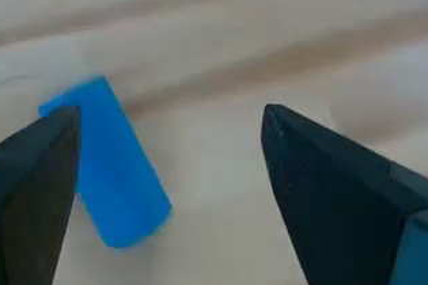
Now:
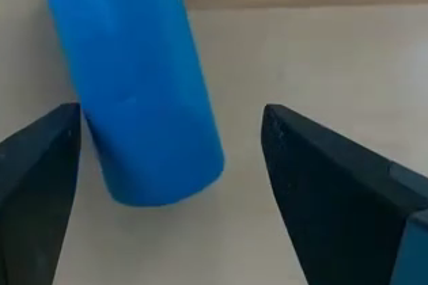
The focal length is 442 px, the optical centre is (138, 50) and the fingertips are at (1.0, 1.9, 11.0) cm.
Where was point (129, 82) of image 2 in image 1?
[100, 171]
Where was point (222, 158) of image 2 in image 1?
[165, 205]
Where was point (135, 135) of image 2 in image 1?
[108, 202]
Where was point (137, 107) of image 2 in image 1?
[107, 185]
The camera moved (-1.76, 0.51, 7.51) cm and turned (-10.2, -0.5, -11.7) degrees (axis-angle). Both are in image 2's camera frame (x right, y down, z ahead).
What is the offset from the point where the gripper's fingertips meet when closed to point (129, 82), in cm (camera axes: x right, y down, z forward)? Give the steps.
In image 1: (100, 171)
Lens distortion: small
Corrected for the turn = (100, 171) rotated by (10.2, 0.5, 11.7) degrees = (90, 81)
Shift in x = 90 - 129 = -39 px
Pixels from centre = 90 - 138 = -48 px
Depth = (focal length * move right - pixels from centre * move ahead) / shift = (442 * (-1.76) - (-48) * 7.51) / (-39) = (-777.92 - (-360.48)) / (-39) = -417.44 / (-39) = 10.7 cm
Right of the camera = (x - centre x) * depth / focal length = (129 - 138) * 10.7 / 442 = -0.2 cm
Down from the camera = (y - centre y) * depth / focal length = (82 - 50) * 10.7 / 442 = 0.8 cm
From the fingertips = (right, down, depth) - fingertips = (-0.2, 0.8, 10.7) - (1.0, 1.9, 11.0) = (-1.2, -1.1, -0.3) cm
Between the fingers? maybe
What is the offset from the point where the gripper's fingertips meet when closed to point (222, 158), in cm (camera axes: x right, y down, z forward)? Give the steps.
In image 1: (165, 205)
Lens distortion: small
Corrected for the turn = (165, 205) rotated by (10.2, 0.5, 11.7) degrees = (145, 124)
Shift in x = 145 - 222 = -77 px
Pixels from centre = 145 - 138 = 7 px
Depth = (focal length * move right - pixels from centre * move ahead) / shift = (442 * (-1.76) - 7 * 7.51) / (-77) = (-777.92 - 52.57) / (-77) = -830.49 / (-77) = 10.8 cm
Right of the camera = (x - centre x) * depth / focal length = (222 - 138) * 10.8 / 442 = 2.1 cm
Down from the camera = (y - centre y) * depth / focal length = (158 - 50) * 10.8 / 442 = 2.6 cm
From the fingertips = (right, down, depth) - fingertips = (2.1, 2.6, 10.8) - (1.0, 1.9, 11.0) = (1.1, 0.7, -0.2) cm
Between the fingers? yes
